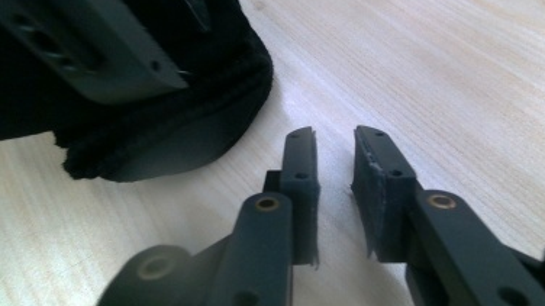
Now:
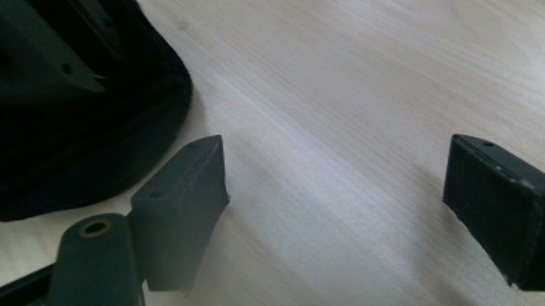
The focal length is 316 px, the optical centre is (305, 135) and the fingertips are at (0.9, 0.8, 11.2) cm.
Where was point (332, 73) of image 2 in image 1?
[409, 61]
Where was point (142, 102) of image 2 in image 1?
[231, 81]
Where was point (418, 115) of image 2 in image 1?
[496, 109]
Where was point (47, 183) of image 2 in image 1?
[149, 152]
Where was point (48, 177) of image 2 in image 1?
[150, 146]
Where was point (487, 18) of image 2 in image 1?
out of view
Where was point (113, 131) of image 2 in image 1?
[206, 107]
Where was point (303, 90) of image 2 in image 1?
[379, 77]
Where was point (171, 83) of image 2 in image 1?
[258, 60]
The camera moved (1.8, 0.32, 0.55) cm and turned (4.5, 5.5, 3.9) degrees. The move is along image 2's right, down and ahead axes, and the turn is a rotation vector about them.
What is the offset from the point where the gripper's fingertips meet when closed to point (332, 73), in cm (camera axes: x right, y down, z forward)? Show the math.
In image 1: (409, 61)
Lens distortion: small
With the camera's turn undone = (409, 61) rotated by (-4.5, -5.5, -3.9) degrees = (371, 83)
Disparity in x = 371 - 332 = 39 px
Pixels from centre = 371 - 305 = 66 px
Depth = (focal length * move right - pixels from centre * move ahead) / disparity = (316 * 1.8 - 66 * 0.55) / 39 = (568.8 - 36.3) / 39 = 532.5 / 39 = 13.7 cm
Right of the camera = (x - centre x) * depth / focal length = (332 - 305) * 13.7 / 316 = 1.2 cm
Down from the camera = (y - centre y) * depth / focal length = (73 - 135) * 13.7 / 316 = -2.7 cm
Offset = (right, down, depth) - fingertips = (1.2, -2.7, 13.7) - (0.9, 0.8, 11.2) = (0.3, -3.5, 2.5) cm
If I closed now, would that point be between the fingertips? no
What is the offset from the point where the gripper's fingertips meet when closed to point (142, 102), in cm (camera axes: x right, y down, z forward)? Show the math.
In image 1: (231, 81)
Lens distortion: small
With the camera's turn undone = (231, 81) rotated by (-4.5, -5.5, -3.9) degrees = (196, 111)
Disparity in x = 196 - 142 = 54 px
Pixels from centre = 196 - 305 = -109 px
Depth = (focal length * move right - pixels from centre * move ahead) / disparity = (316 * 1.8 - (-109) * 0.55) / 54 = (568.8 - (-59.95)) / 54 = 628.75 / 54 = 11.6 cm
Right of the camera = (x - centre x) * depth / focal length = (142 - 305) * 11.6 / 316 = -6.0 cm
Down from the camera = (y - centre y) * depth / focal length = (102 - 135) * 11.6 / 316 = -1.2 cm
Offset = (right, down, depth) - fingertips = (-6.0, -1.2, 11.6) - (0.9, 0.8, 11.2) = (-6.9, -2.0, 0.4) cm
If I closed now, would that point be between the fingertips? no
